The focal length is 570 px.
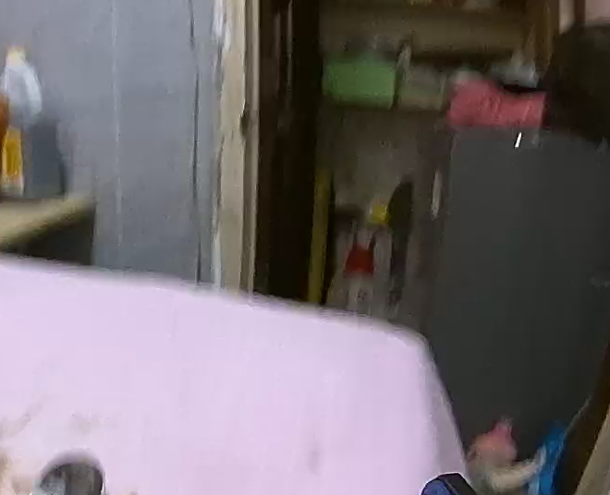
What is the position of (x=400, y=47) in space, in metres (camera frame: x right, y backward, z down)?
(0.360, -1.912, -0.702)

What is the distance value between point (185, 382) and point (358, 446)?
12.2 cm

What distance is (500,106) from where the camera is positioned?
5.510 ft

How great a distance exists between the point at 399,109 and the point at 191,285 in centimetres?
131.4

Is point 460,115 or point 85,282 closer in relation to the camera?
point 85,282

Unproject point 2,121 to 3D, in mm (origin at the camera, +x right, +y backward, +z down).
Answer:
(-445, -760, -204)

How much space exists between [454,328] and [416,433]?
930mm

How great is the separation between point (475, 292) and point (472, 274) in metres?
0.040

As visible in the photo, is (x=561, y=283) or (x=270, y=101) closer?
(x=270, y=101)

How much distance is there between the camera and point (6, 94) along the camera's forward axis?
0.771m

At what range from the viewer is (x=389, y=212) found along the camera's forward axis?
1.856 metres

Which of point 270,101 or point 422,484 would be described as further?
point 270,101

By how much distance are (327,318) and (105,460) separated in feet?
0.808

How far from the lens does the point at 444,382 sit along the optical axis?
1.261 m

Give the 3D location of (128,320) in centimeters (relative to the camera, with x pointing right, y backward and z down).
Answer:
(-13.9, -43.2, 5.8)

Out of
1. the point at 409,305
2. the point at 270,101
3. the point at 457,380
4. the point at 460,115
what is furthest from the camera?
the point at 460,115

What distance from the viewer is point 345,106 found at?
1987 mm

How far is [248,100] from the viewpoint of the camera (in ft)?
2.725

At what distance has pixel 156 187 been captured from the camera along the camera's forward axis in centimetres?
86.5

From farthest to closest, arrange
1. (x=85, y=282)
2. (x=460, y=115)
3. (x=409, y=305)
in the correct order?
(x=460, y=115)
(x=409, y=305)
(x=85, y=282)

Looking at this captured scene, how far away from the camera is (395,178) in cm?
206.0

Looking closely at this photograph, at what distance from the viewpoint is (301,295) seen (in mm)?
1810

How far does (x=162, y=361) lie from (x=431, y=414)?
0.189 metres
